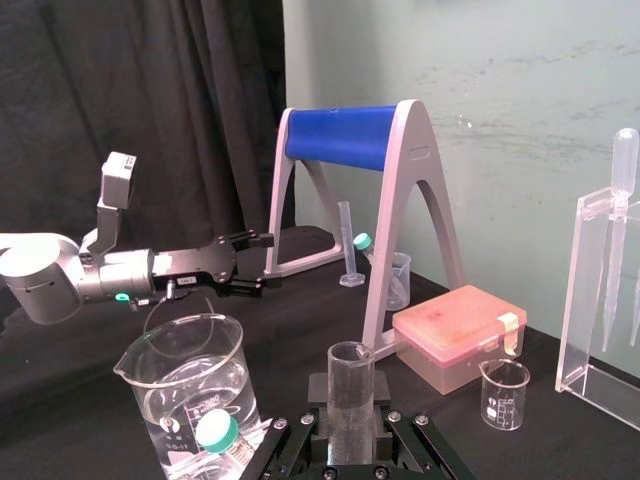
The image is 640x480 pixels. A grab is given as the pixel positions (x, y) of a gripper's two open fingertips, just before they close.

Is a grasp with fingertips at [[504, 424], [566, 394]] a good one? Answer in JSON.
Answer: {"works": false, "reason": "slips"}

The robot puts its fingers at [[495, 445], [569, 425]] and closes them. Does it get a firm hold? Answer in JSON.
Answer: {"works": false, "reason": "misses"}

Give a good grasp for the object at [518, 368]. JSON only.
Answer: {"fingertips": [[466, 392], [541, 406]]}

